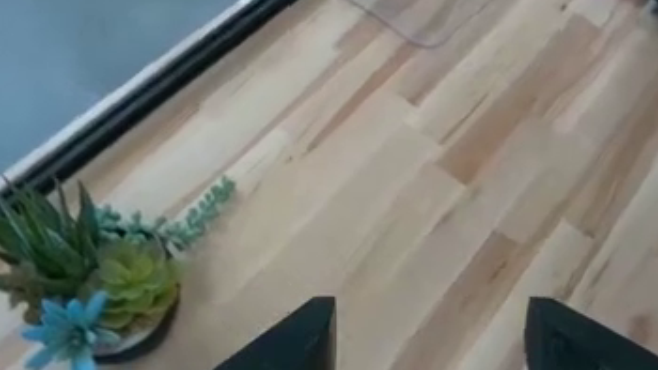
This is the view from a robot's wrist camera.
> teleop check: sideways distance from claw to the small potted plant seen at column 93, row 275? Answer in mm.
208 to the left
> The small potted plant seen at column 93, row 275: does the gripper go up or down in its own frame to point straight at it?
down
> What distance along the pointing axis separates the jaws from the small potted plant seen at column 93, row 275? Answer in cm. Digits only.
27.5
